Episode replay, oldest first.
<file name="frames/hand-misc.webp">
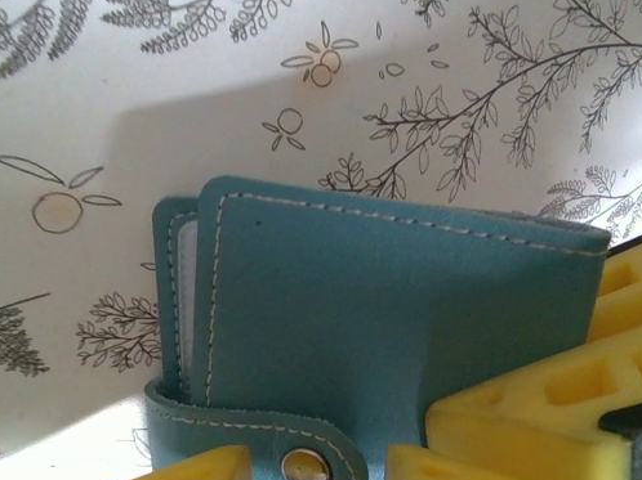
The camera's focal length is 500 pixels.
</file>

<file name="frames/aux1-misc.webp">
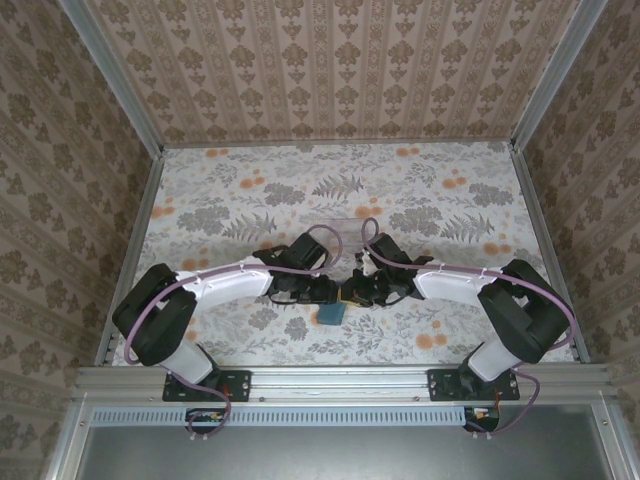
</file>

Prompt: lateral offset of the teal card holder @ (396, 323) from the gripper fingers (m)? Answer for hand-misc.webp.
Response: 0.013 m to the right

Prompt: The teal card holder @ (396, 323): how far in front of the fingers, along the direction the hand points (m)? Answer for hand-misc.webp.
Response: 0.006 m

